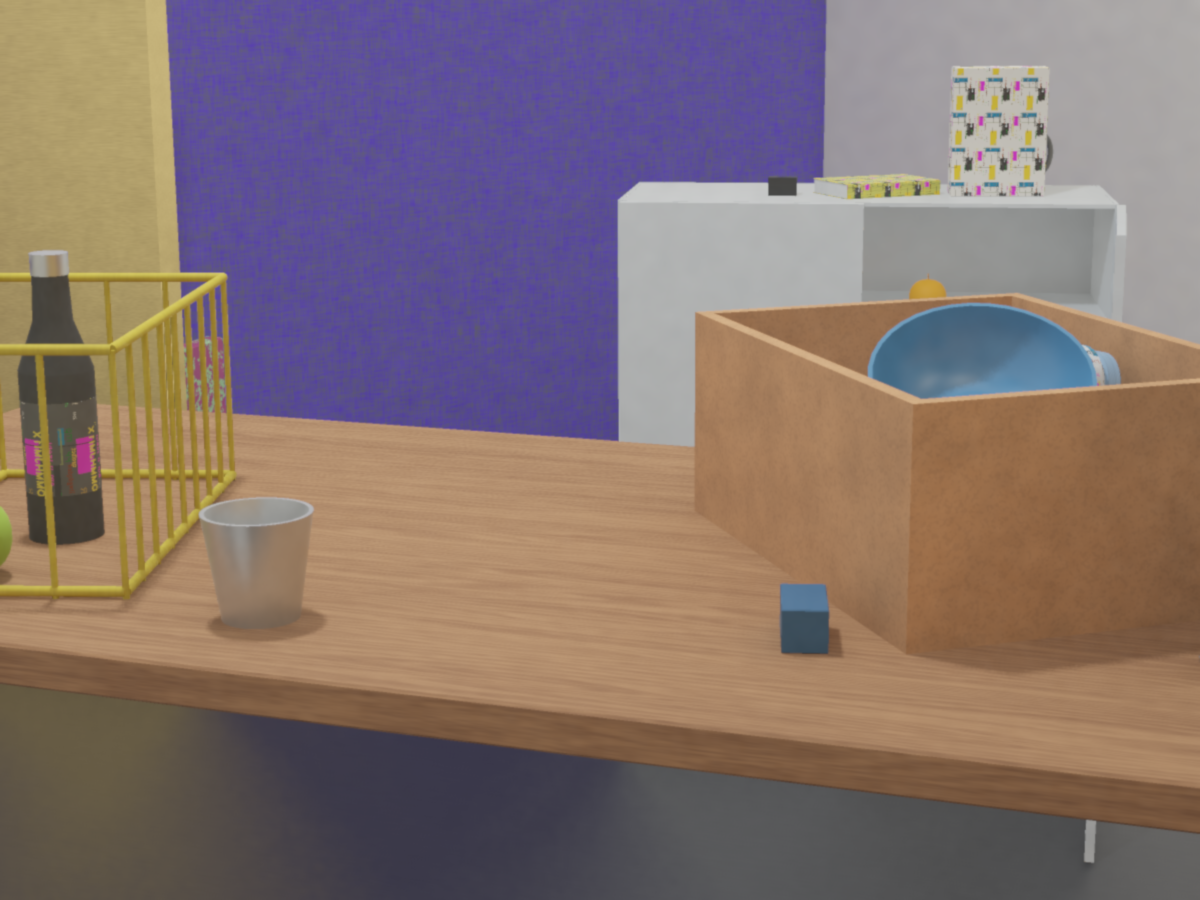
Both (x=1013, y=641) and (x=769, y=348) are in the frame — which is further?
(x=769, y=348)

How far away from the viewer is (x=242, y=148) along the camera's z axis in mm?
4988

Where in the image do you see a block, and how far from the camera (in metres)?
(804, 619), 1.351 metres

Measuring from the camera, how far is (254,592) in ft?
4.610

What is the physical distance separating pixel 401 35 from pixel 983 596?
4082 mm

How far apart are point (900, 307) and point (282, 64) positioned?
354.0 centimetres

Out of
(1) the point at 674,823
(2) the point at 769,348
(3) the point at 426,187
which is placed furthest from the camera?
(3) the point at 426,187

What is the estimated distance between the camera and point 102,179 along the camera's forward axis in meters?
3.724

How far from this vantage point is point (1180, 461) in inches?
54.69

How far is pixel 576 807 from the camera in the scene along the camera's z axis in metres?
3.321

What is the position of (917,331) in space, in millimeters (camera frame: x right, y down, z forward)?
(231, -86, 1479)

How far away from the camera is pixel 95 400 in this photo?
1.635 m

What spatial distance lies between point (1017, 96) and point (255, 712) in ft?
7.703

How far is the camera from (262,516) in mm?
1462

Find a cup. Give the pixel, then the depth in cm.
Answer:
(258,559), 139.6 cm

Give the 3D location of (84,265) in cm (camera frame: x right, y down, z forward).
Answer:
(-95.6, -34.2, 377.7)

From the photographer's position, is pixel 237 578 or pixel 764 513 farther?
pixel 764 513

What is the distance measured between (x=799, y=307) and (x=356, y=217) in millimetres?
3630

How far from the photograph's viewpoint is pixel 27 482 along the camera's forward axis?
5.356 ft
